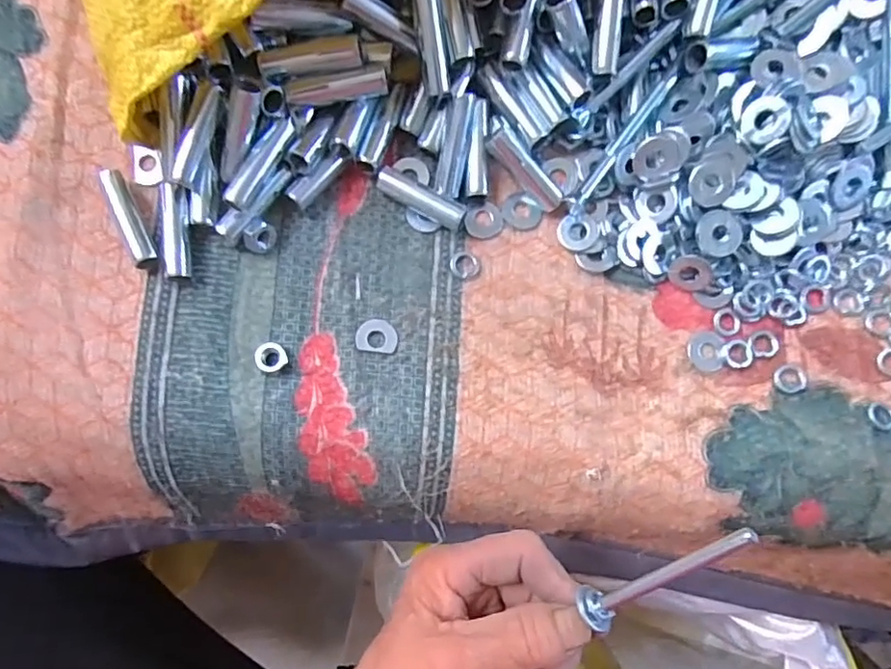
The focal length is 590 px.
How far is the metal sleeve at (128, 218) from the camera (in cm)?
25.3
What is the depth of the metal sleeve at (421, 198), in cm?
26.6
